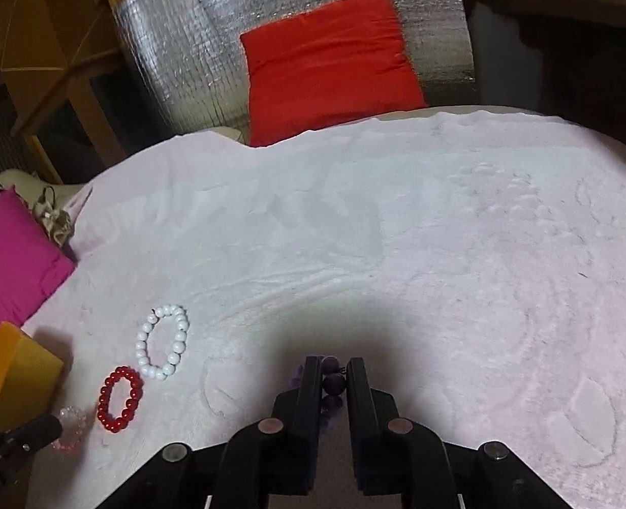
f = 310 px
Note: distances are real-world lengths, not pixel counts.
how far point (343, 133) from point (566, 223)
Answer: 34.8 centimetres.
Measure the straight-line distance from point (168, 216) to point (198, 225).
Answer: 10.0 centimetres.
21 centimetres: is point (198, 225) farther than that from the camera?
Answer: Yep.
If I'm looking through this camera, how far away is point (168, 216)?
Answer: 43.7 centimetres.
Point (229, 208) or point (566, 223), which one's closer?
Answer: Point (566, 223).
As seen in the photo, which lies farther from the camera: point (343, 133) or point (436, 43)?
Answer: Point (436, 43).
